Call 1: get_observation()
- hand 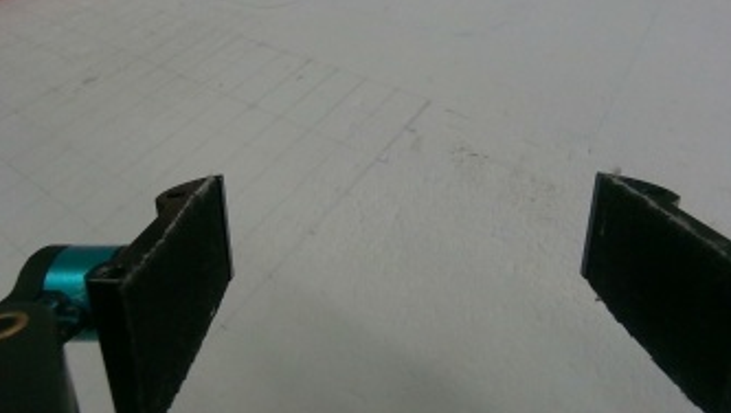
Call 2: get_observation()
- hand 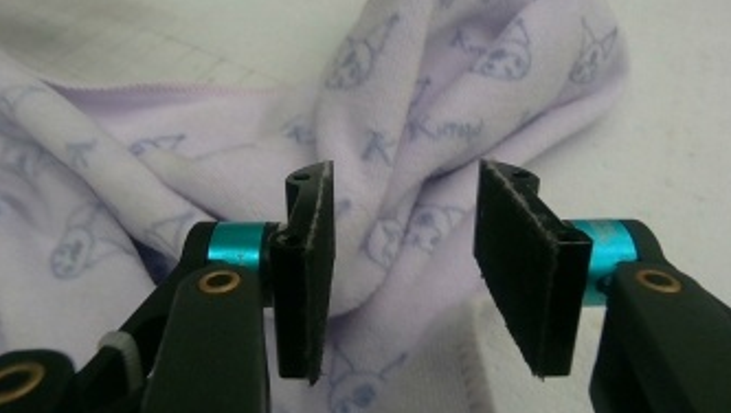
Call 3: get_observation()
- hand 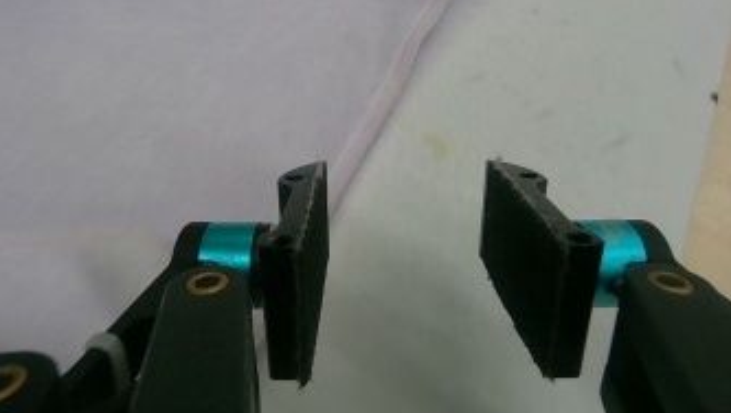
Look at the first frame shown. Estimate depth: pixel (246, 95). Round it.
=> 0.25 metres
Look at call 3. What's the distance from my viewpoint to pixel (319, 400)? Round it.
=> 0.11 metres
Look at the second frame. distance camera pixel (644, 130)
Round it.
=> 0.21 metres
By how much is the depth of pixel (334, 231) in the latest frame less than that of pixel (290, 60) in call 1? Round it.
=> 0.13 metres
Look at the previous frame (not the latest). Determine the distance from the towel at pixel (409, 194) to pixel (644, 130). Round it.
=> 0.12 metres
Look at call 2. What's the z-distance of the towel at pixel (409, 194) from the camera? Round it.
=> 0.16 metres
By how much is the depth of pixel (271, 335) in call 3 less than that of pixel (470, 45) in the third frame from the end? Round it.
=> 0.19 metres
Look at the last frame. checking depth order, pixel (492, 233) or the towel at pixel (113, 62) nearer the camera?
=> pixel (492, 233)
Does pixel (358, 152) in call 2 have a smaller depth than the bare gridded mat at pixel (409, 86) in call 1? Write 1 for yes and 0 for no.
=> 1
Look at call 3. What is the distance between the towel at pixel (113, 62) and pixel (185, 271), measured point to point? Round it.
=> 0.15 metres
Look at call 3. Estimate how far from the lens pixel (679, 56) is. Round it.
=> 0.16 metres
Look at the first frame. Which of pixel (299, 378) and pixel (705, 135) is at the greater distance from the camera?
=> pixel (705, 135)
